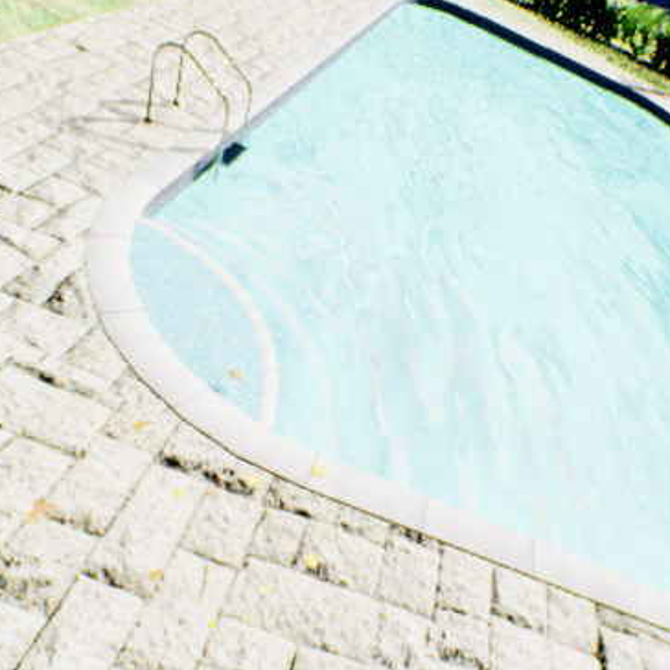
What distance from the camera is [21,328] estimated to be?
4.29m

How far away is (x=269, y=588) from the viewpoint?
340cm

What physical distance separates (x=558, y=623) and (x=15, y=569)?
322cm

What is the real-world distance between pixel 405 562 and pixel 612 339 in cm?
931

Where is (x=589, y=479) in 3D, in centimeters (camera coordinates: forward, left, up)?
(786, -360, -203)

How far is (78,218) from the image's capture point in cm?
534

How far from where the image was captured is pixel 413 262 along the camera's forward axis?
11118 mm

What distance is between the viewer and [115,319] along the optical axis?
4539 mm

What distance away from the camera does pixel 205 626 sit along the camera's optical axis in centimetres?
316

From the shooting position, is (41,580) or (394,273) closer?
(41,580)

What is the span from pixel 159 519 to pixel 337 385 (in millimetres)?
2672

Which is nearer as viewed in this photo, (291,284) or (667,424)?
(291,284)

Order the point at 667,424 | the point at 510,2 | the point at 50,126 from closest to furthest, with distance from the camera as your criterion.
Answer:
the point at 50,126 < the point at 667,424 < the point at 510,2

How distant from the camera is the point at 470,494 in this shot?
6002 millimetres

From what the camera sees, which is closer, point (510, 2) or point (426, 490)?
point (426, 490)

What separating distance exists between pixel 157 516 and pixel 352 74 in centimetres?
1330

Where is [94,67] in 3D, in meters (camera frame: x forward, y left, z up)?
(7.54, 2.83, 3.21)

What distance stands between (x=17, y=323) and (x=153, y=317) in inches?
36.2

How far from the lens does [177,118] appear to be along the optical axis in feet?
23.8

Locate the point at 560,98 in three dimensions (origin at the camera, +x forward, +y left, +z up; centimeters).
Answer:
(2014, -802, 831)

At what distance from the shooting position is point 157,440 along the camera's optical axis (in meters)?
3.92

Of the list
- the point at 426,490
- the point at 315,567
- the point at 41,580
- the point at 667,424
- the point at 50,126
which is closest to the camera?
the point at 41,580

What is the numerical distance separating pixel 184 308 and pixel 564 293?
958 centimetres
